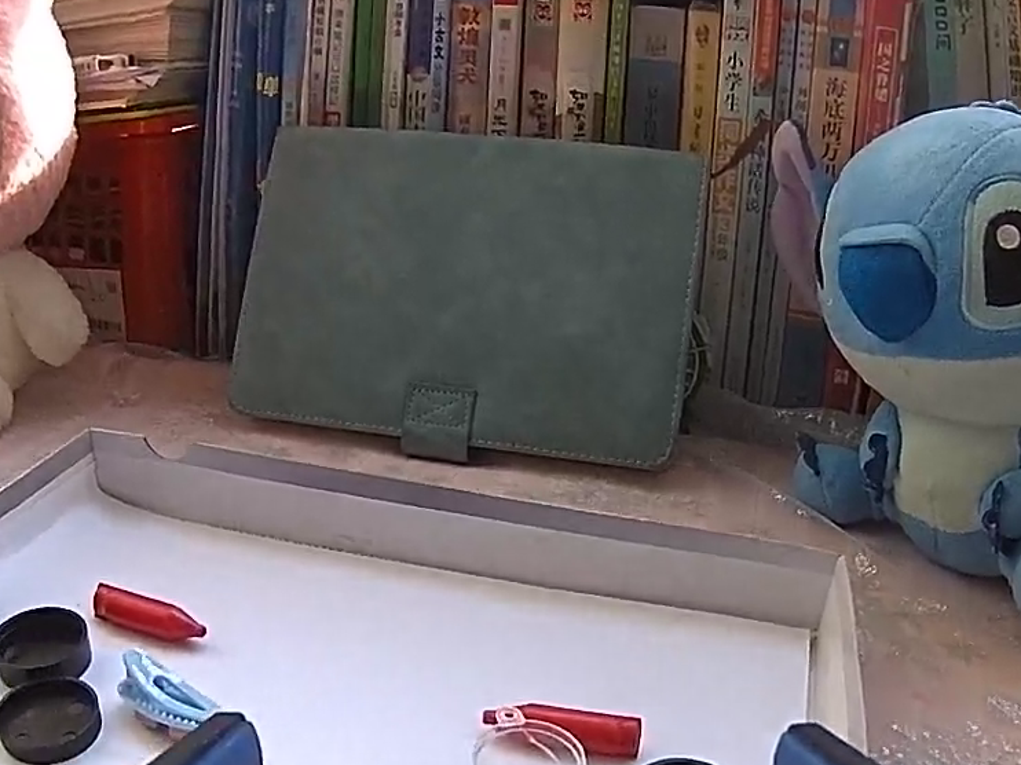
Prompt: Hit the blue hair clip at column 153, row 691 from its right side, as seen in the image: would it move toward the picture's middle?
Options: no | yes
Response: no

Prompt: After a quarter turn to the right, which edge would the blue hair clip be closer to, the bottom or top?
Options: top | bottom
Response: top

